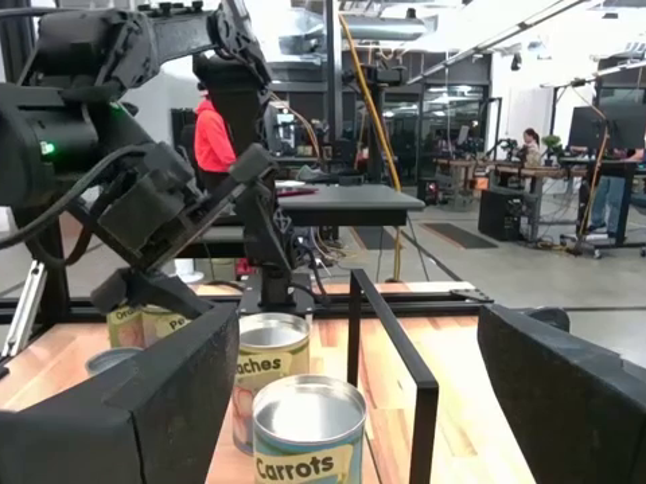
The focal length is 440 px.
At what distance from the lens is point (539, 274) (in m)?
3.48

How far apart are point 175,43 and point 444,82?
5142mm

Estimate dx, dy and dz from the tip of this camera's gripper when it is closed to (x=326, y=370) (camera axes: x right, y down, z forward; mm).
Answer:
(-6, 150, 465)

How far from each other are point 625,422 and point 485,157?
533.1 centimetres

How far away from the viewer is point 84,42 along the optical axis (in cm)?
31.9

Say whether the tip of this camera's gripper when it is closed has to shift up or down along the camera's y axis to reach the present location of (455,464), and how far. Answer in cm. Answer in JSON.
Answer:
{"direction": "down", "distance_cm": 19.3}

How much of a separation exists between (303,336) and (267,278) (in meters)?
0.38

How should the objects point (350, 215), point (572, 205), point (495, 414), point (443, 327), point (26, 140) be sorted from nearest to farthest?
point (26, 140) → point (495, 414) → point (443, 327) → point (350, 215) → point (572, 205)

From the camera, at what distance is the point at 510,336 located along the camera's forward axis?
9.1 cm

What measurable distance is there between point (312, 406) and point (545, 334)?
0.670 feet

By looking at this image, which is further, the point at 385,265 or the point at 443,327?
the point at 385,265

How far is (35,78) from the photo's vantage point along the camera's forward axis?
1.090ft

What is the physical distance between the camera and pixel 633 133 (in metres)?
3.60

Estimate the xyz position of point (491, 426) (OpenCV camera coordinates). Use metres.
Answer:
(0.182, 0.199, 0.465)

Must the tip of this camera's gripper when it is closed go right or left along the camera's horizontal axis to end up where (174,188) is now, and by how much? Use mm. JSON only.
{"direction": "left", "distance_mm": 112}

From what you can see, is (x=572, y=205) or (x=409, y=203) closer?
(x=409, y=203)

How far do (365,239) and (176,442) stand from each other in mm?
3852

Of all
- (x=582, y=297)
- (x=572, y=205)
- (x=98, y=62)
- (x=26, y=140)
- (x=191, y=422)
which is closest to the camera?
(x=191, y=422)

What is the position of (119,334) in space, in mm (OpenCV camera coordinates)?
(-260, 118, 554)

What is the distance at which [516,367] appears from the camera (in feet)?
0.29

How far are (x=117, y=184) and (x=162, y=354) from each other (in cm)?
28.0

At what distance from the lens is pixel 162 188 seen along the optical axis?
290 millimetres

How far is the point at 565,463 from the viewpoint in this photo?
75 millimetres

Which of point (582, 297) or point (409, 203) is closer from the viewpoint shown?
point (409, 203)

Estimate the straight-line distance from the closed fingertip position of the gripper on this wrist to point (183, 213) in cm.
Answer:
25.2

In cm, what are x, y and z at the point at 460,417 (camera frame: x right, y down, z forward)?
(15.3, 19.5, 48.1)

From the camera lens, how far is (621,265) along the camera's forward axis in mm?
3745
